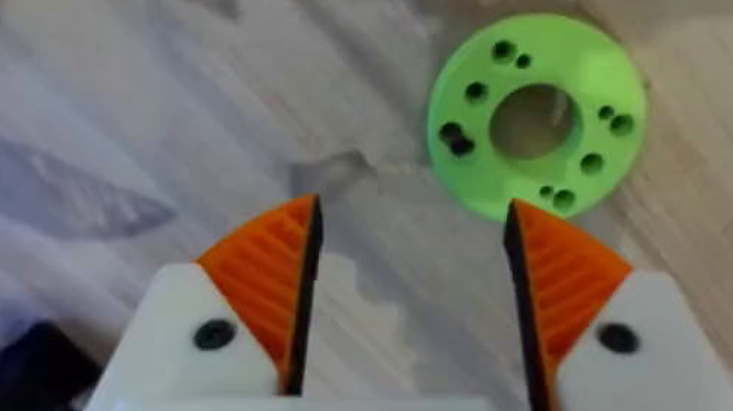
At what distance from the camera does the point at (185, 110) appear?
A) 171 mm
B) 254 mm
B

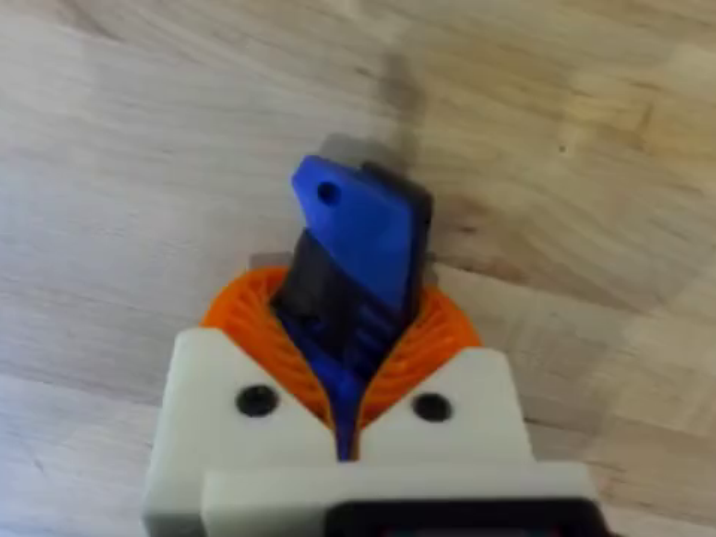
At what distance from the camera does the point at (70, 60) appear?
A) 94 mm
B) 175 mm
B

